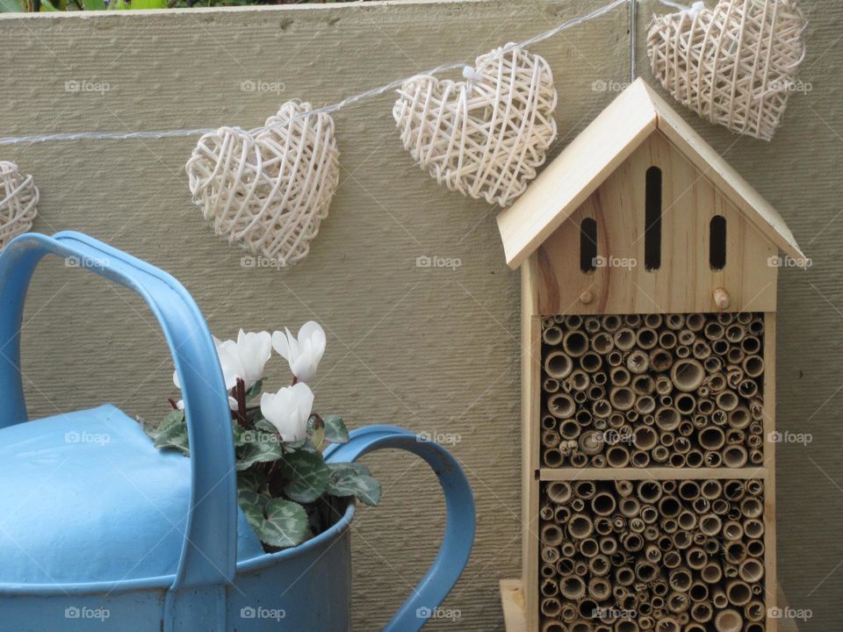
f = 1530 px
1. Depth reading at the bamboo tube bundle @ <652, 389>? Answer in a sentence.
The bamboo tube bundle @ <652, 389> has a depth from the camera of 1163 mm.
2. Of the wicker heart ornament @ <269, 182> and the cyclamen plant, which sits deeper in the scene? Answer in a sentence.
Looking at the wicker heart ornament @ <269, 182> and the cyclamen plant, the one further back is the wicker heart ornament.
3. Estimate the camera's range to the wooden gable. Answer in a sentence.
The range from the camera to the wooden gable is 1147 mm.
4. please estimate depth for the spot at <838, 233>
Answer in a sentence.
The spot at <838, 233> lies at roughly 1314 mm from the camera.
